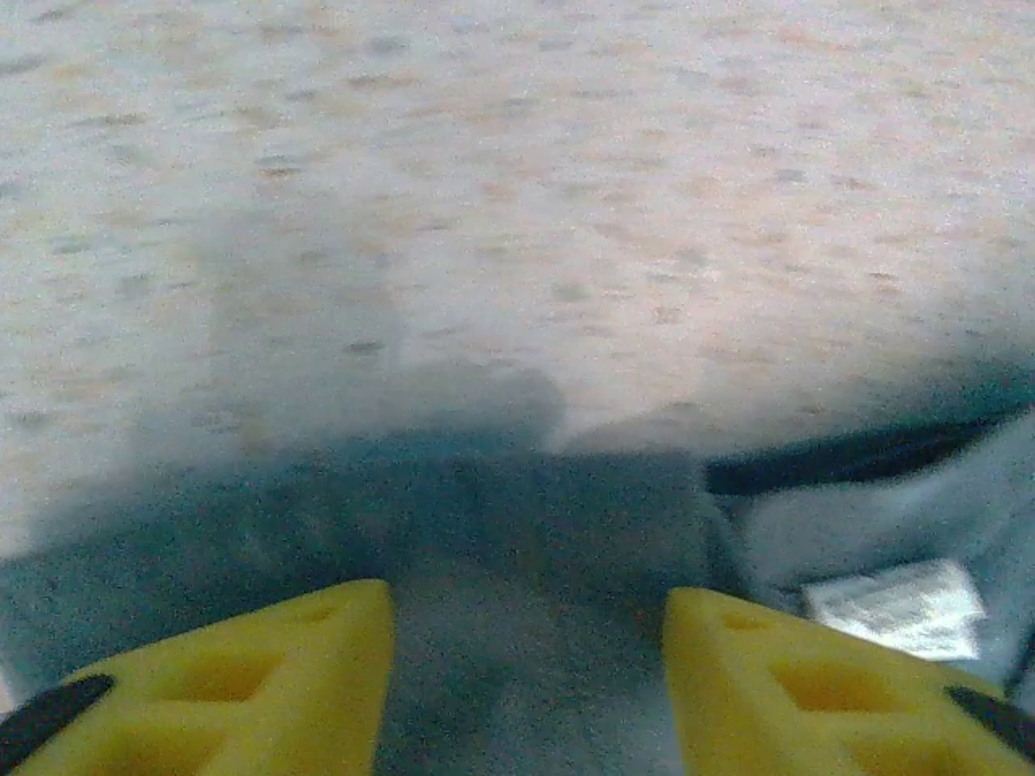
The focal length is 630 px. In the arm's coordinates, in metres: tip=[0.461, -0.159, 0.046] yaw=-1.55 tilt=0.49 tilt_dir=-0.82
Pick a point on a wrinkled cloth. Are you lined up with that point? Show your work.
Wrinkled cloth: at (529, 566)
Going straight down, the gripper lands at: (498, 582)
Gap right in the image ~ 0.005 m
Gap up in the image ~ 0.002 m
Image right, in the arm's axes = (cos(yaw), sin(yaw)) = (cos(-1.55), sin(-1.55)) = (0.021, -1.000)
Image up, in the arm's axes = (-sin(yaw), cos(yaw)) = (1.000, 0.021)
Move = gap right * image right + gap up * image up = 0.005 * (0.021, -1.000) + 0.002 * (1.000, 0.021) = (0.002, -0.005) m
Goal = tip + move = (0.461, -0.159) + (0.002, -0.005) = (0.463, -0.164) m
Length of the move = sqrt(0.002**2 + (-0.005)**2) = 0.005 m
Lined up (within 0.02 m)? 0.005 < 0.02, so yes
